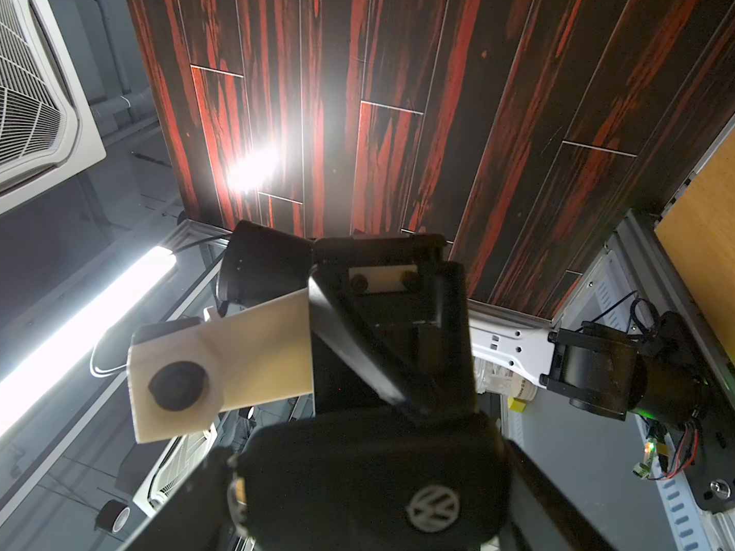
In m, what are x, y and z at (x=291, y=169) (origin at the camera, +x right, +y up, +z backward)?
(-0.160, 0.209, -0.714)

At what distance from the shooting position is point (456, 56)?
51.7cm

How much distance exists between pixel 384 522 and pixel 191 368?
89mm

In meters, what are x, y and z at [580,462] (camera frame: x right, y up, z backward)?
(0.336, -0.275, -0.569)

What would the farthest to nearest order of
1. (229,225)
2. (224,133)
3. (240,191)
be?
(229,225)
(240,191)
(224,133)

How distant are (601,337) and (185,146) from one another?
830 mm

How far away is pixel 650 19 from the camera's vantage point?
44.0 cm

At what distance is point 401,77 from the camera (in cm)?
55.5

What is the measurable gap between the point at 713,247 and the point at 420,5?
18.53 inches

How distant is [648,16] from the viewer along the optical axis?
43.9cm

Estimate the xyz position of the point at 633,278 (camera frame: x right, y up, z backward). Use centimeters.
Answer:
(39.5, -0.4, -53.4)

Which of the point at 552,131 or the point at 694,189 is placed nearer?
the point at 694,189

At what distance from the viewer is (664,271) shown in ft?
1.59

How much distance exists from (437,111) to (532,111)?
143 millimetres

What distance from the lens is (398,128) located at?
60.5 centimetres

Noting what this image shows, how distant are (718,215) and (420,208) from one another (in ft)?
1.34

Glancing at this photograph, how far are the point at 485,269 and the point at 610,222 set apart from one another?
223 mm

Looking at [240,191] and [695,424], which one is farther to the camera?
[240,191]

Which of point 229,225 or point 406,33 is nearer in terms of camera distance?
point 406,33

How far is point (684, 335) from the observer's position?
41.4 cm

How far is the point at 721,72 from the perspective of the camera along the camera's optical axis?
45.5cm

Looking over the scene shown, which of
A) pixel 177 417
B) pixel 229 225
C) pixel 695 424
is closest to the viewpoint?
pixel 177 417

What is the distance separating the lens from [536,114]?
0.54 meters
